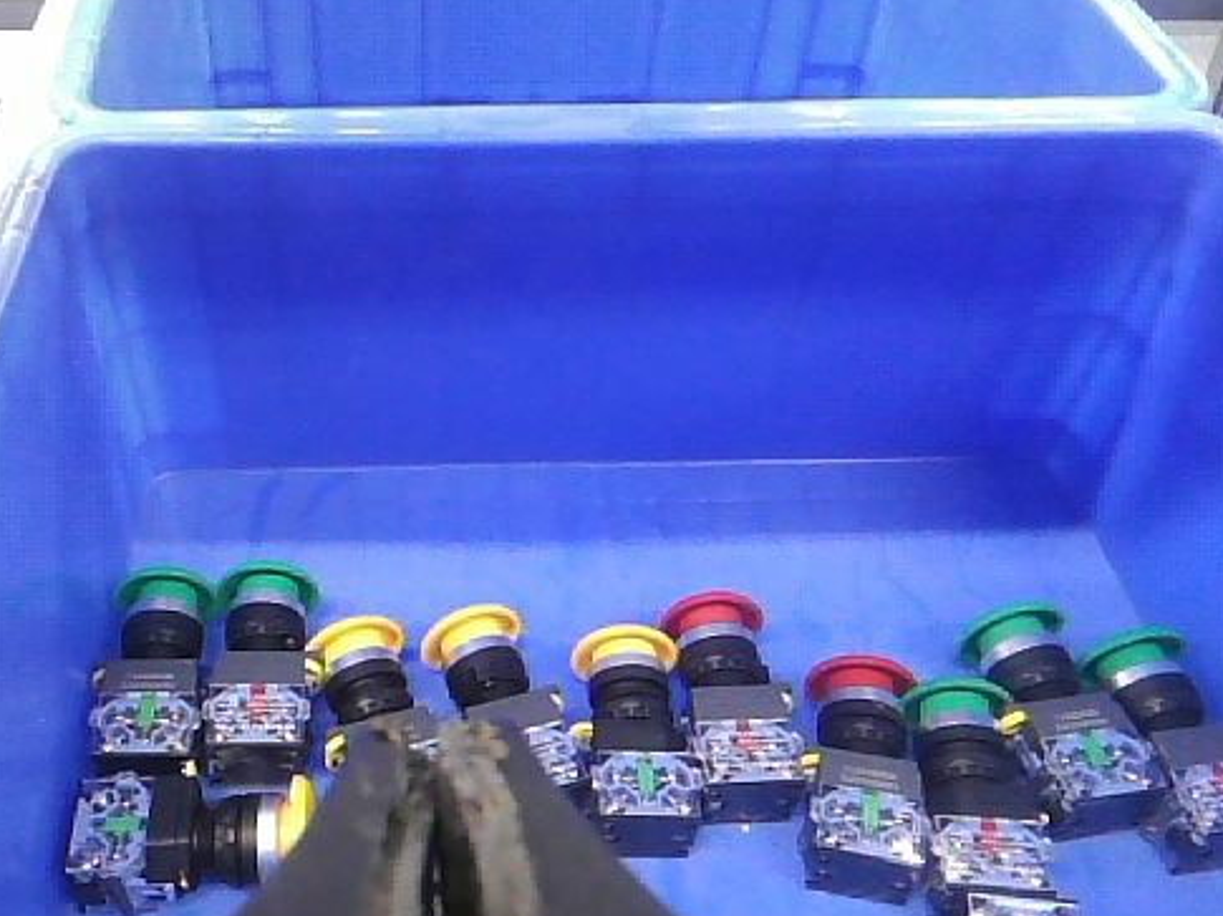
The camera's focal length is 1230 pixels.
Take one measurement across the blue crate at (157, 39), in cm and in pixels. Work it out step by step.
True size ~ 42.7 cm
Edge pixels: (69, 45), (1173, 45)
Apparent size = 1173 - 69 = 1104 px
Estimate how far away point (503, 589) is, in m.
0.497
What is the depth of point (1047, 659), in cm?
43.4
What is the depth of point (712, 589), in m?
0.498
